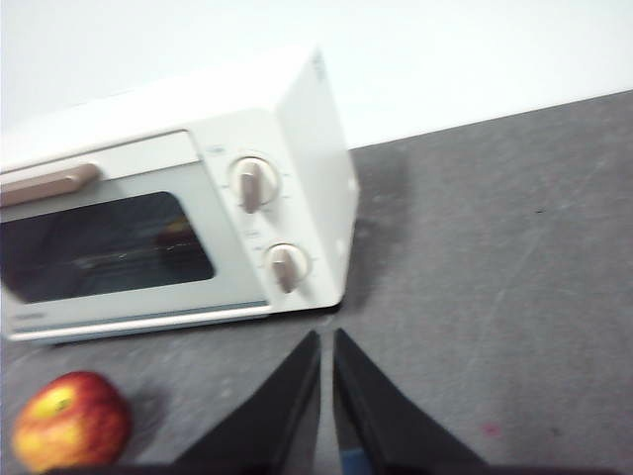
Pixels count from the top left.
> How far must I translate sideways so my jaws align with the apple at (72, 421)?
0.17 m left to line up with the apple at (72, 421).
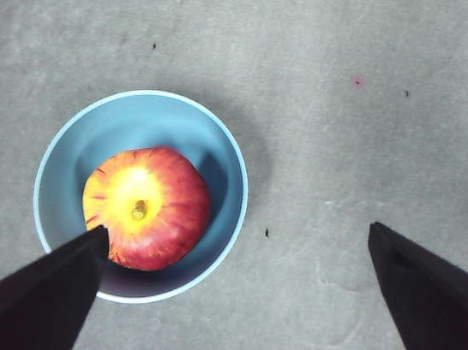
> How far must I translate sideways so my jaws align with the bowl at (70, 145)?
0.10 m left to line up with the bowl at (70, 145).
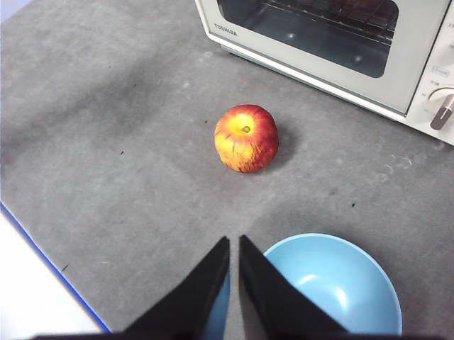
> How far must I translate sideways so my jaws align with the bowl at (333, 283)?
0.09 m right to line up with the bowl at (333, 283).
